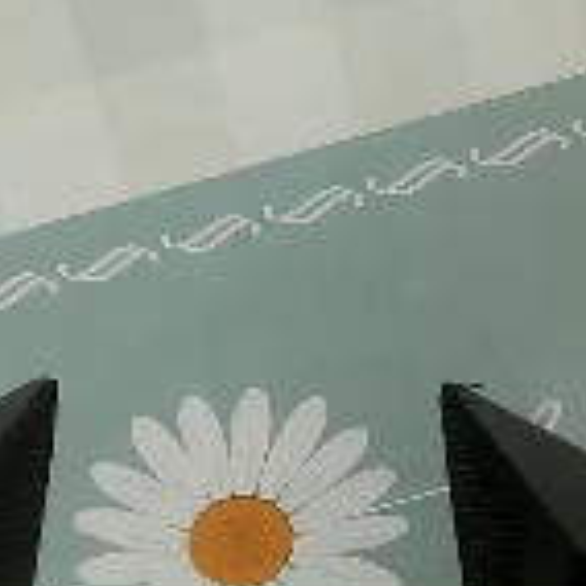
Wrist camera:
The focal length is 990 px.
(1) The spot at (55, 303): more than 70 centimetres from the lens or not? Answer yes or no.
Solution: no
